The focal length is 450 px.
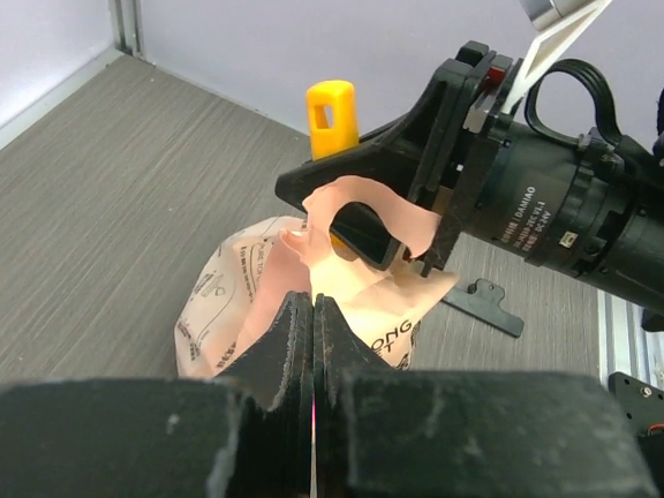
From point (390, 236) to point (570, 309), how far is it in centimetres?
42.8

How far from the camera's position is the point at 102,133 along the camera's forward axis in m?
0.523

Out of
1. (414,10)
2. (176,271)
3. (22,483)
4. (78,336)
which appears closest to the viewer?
(22,483)

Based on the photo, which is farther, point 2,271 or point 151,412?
point 2,271

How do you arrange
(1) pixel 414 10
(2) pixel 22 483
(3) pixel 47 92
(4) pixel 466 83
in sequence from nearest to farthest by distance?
(2) pixel 22 483 < (4) pixel 466 83 < (1) pixel 414 10 < (3) pixel 47 92

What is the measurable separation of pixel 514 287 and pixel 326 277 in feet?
1.368

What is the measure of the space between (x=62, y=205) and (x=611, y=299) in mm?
658

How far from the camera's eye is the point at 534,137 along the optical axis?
19.6 cm

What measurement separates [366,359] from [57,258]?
0.430 metres

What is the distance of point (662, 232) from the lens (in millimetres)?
180

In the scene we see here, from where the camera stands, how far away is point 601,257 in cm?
19.1

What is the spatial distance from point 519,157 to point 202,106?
492mm

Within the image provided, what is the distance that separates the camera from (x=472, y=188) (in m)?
0.187

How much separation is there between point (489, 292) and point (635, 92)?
26.5 centimetres

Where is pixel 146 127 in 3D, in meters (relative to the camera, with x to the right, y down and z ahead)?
(-0.226, -0.148, 0.545)

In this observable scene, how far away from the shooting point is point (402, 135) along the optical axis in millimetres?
198

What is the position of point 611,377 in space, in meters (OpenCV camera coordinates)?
(0.311, 0.143, 0.506)

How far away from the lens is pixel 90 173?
1.600ft

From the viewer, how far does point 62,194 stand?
0.464 meters

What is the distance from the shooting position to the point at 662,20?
0.436 metres

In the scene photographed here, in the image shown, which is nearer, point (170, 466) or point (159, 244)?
point (170, 466)

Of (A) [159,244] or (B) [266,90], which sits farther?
(B) [266,90]

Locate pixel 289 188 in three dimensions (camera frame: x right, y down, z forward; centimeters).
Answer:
(-2.3, -3.4, 25.1)
